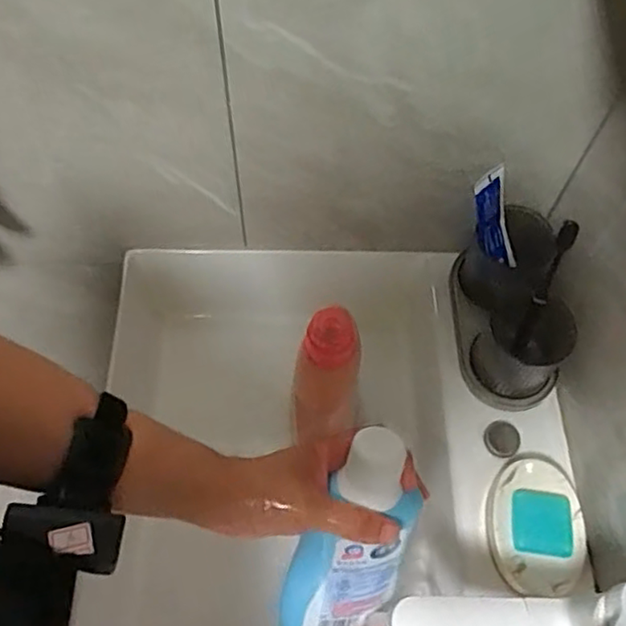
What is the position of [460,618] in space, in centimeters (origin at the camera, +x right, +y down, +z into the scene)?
(10.1, 21.0, 44.3)

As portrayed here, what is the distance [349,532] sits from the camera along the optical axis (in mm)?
439

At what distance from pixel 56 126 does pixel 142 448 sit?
31.8 cm

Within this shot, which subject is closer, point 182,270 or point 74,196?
point 74,196

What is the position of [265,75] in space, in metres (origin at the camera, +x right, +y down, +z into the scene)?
(-0.039, -0.197, 0.525)

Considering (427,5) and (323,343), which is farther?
(323,343)

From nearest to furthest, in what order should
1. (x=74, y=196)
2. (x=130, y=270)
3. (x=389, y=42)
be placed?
(x=389, y=42)
(x=74, y=196)
(x=130, y=270)

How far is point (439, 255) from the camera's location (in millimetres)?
736

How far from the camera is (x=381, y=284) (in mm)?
769

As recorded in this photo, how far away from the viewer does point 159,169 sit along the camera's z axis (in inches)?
24.59

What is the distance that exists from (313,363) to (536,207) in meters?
0.290

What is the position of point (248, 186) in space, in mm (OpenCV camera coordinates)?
(-65, -128, 643)

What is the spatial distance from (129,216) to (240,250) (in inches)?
5.22

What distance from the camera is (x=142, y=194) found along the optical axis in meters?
0.656

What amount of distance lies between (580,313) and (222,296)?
413mm

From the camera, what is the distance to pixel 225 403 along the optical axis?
0.831m

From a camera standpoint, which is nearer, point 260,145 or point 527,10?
point 527,10

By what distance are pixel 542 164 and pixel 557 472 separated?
294mm

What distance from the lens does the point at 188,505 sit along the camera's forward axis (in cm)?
43.4

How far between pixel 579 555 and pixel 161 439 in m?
0.390

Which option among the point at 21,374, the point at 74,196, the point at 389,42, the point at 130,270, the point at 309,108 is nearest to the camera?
the point at 21,374

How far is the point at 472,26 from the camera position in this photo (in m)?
0.483

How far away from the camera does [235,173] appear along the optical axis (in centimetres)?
62.8
